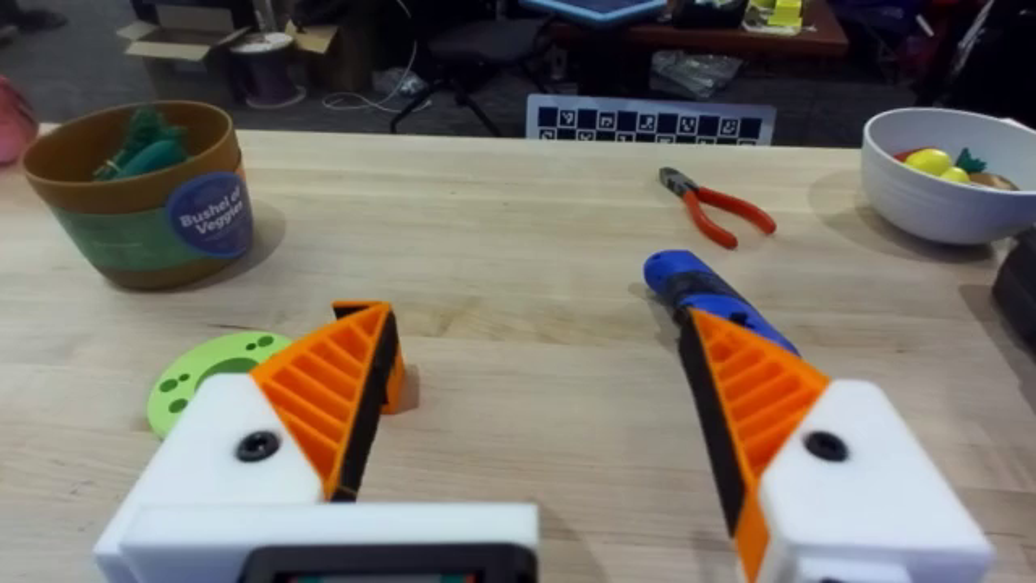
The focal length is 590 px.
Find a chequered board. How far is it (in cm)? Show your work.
Position in the image: (562, 115)
Edge pixels: (526, 116), (772, 125)
Span in pixels = √((772 − 526)² + (125 − 116)²) = 246 px
True span ≈ 63.5 cm
Distance from the camera = focal length × true span / span in pixels = 590 × 63.5 / 246 = 152.3 cm
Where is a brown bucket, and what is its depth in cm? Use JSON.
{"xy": [156, 225], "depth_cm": 40.8}
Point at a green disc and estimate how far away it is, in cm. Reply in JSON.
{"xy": [232, 353], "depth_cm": 36.9}
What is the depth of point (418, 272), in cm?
46.6
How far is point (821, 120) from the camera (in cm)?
280.0
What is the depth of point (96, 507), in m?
0.31
